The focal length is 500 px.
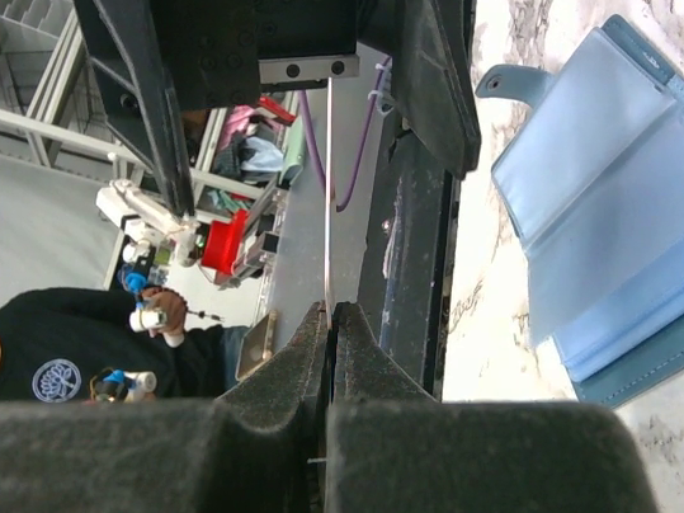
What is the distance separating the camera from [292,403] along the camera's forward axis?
0.077 meters

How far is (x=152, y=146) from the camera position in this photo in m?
0.137

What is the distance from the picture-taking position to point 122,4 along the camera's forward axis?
140mm

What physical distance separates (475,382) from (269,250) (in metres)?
0.614

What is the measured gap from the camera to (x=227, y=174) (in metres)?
2.150

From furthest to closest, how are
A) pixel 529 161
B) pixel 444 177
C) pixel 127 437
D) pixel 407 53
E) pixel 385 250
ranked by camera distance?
pixel 385 250 > pixel 444 177 > pixel 529 161 > pixel 407 53 > pixel 127 437

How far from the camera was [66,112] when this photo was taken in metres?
2.121

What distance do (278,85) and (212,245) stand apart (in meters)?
0.933

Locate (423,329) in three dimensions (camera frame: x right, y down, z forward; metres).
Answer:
(0.056, 0.050, 0.344)

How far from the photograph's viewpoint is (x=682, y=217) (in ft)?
0.552

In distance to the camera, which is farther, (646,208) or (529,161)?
(529,161)

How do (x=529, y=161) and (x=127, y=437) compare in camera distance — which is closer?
(x=127, y=437)

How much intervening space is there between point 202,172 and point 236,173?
0.462ft

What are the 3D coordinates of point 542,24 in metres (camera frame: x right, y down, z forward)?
(0.123, -0.142, 0.297)

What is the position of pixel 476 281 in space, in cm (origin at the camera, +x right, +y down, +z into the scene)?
(8.1, 1.5, 29.7)

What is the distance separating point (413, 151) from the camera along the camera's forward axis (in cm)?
42.6

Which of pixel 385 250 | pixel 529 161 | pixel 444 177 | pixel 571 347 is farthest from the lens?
pixel 385 250

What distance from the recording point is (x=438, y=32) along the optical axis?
15.9 cm

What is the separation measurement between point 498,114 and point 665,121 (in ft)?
0.464

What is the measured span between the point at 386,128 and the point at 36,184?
96.22 inches

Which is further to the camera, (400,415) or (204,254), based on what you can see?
(204,254)

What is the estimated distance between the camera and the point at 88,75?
2.178 m

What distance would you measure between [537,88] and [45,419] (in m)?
0.288
